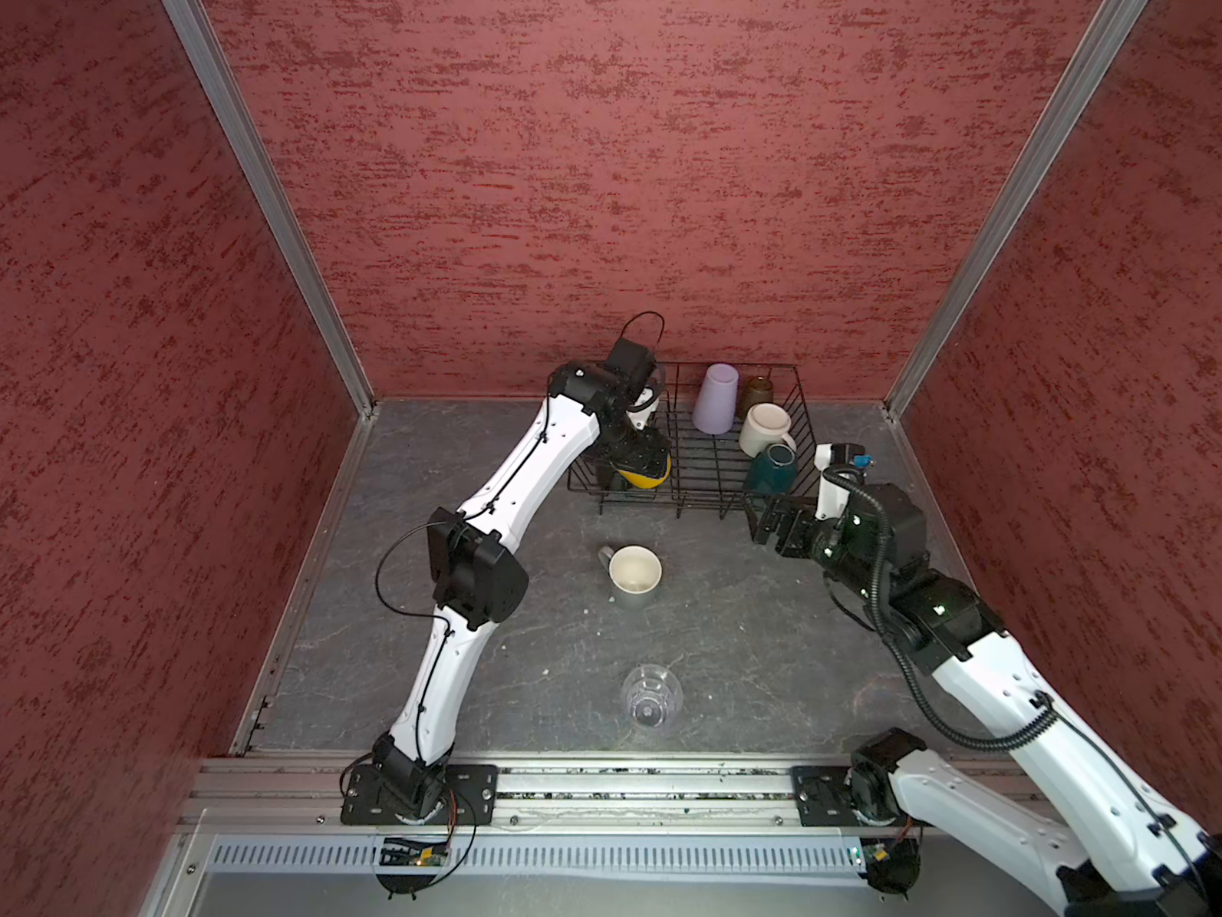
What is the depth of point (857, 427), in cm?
120.4
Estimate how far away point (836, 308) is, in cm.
108.5
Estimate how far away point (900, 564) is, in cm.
53.3
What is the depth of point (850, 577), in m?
0.590
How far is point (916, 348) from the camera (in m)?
1.161
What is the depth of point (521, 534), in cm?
59.7
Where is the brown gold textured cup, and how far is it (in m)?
(759, 389), 1.129 m
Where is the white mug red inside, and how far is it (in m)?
(766, 424), 1.066 m
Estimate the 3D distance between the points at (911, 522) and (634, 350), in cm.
37.2
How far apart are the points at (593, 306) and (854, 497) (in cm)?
67.0
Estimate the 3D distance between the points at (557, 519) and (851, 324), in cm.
70.5
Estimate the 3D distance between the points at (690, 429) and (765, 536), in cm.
52.3
